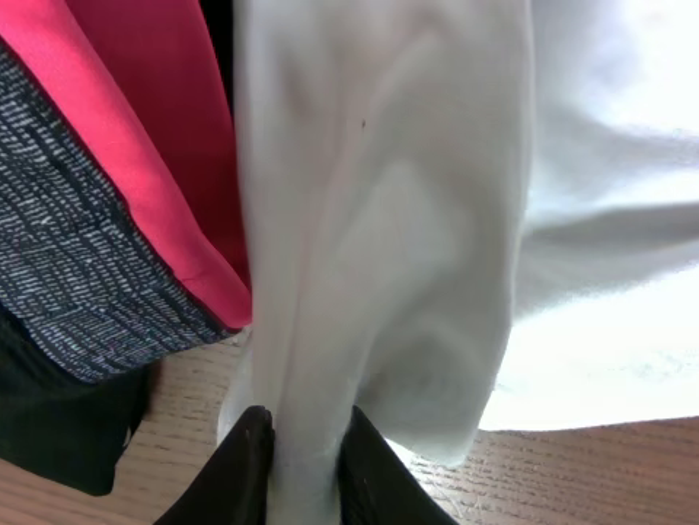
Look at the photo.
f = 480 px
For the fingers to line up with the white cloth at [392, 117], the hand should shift 2.4 cm right.
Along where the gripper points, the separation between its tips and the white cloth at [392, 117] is 5.5 cm.
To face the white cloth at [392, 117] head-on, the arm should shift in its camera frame up.
